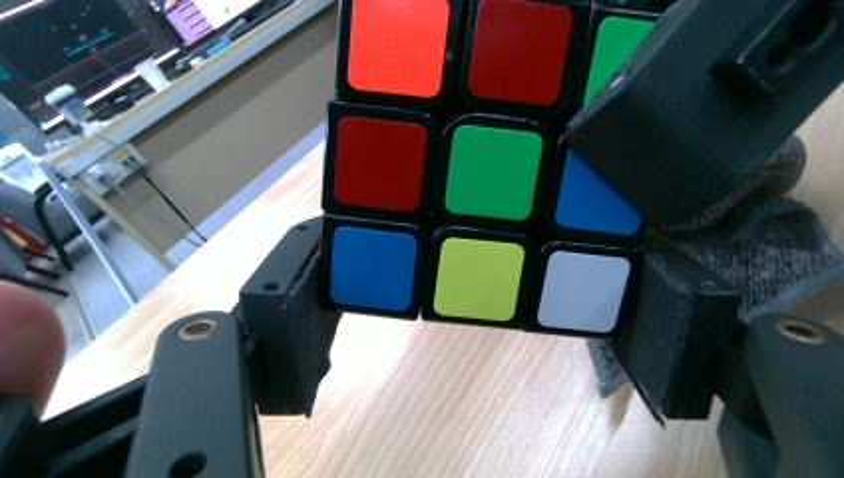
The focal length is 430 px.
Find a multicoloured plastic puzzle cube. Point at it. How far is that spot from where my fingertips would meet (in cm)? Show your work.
Where the fingertips would meet: pixel (460, 263), depth ≈ 11.2 cm
Multicoloured plastic puzzle cube: pixel (482, 234), depth ≈ 8.4 cm
Ahead = object depth − fingertip depth = 8.4 − 11.2 = -2.8 cm
Right of the fingertips ≈ 0.2 cm
Down from the fingertips ≈ -0.7 cm
Distance = √(ahead² + right² + down²) = √((-2.8)² + 0.2² + (-0.7)²) = 2.9 cm
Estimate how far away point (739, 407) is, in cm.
6.8
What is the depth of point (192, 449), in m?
0.049
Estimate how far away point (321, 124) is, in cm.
174.4
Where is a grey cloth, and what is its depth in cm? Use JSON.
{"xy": [757, 238], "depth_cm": 18.8}
